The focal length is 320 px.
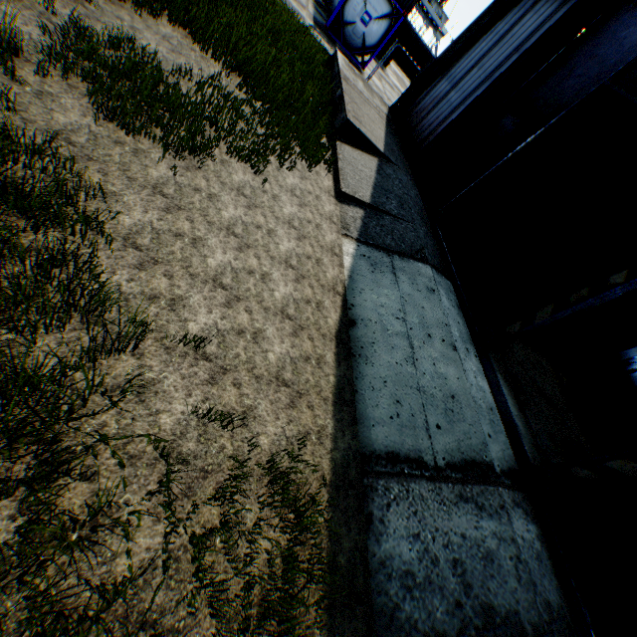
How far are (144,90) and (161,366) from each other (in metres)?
3.90

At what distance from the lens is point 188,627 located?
2.23m

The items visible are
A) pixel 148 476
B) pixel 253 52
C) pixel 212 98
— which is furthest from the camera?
pixel 253 52

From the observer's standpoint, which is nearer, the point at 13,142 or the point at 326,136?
the point at 13,142

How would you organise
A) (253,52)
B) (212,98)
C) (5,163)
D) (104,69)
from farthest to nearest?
(253,52) → (212,98) → (104,69) → (5,163)

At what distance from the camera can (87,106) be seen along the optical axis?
154 inches

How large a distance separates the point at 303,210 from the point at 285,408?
4000mm

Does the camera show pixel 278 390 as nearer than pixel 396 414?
Yes

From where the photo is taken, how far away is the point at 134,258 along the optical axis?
11.0ft

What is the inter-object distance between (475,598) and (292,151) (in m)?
7.78

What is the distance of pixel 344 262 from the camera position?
20.4 ft

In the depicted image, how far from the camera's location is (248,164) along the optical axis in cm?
567

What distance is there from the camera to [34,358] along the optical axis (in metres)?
2.17

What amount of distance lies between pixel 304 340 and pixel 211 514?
2.29 m

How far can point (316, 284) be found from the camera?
524cm

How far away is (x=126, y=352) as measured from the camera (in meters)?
2.84

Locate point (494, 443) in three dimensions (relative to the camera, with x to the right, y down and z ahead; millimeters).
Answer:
(2810, 1998, 5094)

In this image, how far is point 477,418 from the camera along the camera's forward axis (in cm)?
515

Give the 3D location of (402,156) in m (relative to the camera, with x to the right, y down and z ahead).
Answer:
(2.96, -5.69, 11.20)

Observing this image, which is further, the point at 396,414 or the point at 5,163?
the point at 396,414

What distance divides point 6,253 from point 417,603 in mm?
5085

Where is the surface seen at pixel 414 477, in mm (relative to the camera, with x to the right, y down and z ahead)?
(1251, 2068, 4148)

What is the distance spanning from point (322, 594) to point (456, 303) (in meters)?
6.09
